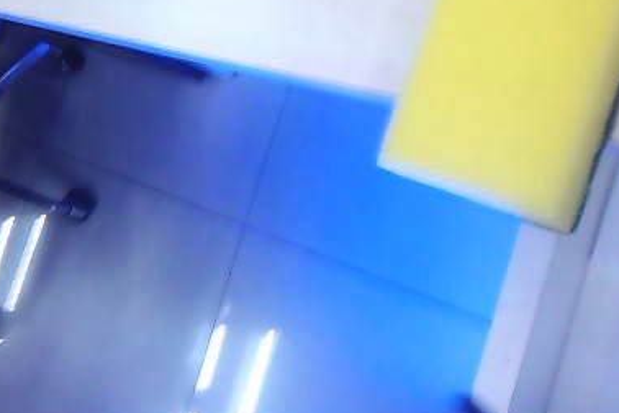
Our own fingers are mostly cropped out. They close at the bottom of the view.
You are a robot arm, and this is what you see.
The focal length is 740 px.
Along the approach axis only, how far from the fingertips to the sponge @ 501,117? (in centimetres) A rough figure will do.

16

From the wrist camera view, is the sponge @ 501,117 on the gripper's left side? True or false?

False.

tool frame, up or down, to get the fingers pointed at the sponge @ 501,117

down

